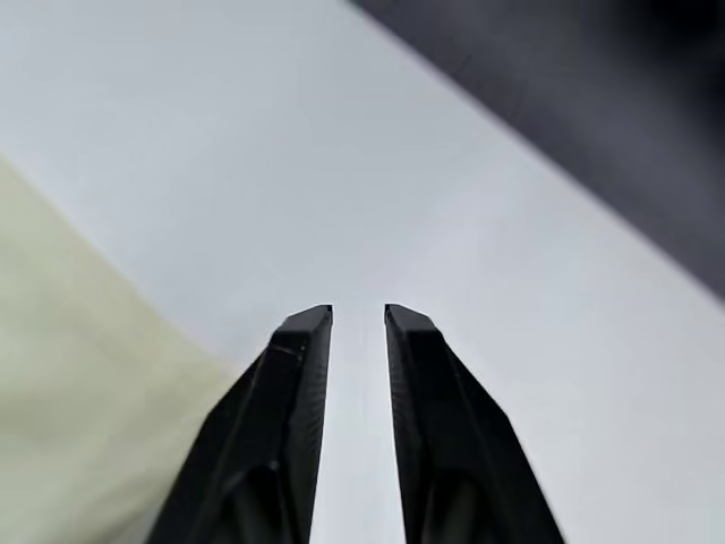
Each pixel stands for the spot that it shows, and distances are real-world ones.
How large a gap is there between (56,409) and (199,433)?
3.23 inches

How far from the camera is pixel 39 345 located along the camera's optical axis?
0.368 feet

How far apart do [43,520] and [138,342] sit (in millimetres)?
56

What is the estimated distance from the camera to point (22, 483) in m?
0.095

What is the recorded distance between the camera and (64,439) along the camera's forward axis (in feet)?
0.340

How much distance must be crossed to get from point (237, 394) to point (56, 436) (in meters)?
0.085

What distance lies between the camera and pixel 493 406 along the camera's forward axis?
0.208 ft

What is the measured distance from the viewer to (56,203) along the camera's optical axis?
0.134 meters

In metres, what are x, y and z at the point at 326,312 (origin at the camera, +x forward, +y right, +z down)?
(0.096, -0.010, 0.006)

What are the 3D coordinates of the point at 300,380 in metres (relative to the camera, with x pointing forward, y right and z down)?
(0.063, -0.011, 0.016)

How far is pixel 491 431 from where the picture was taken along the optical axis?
0.060 metres

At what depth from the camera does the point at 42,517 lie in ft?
0.306

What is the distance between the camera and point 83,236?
133 mm

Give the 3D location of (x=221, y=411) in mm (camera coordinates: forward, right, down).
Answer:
(61, -25, 22)

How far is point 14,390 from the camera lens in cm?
10.4
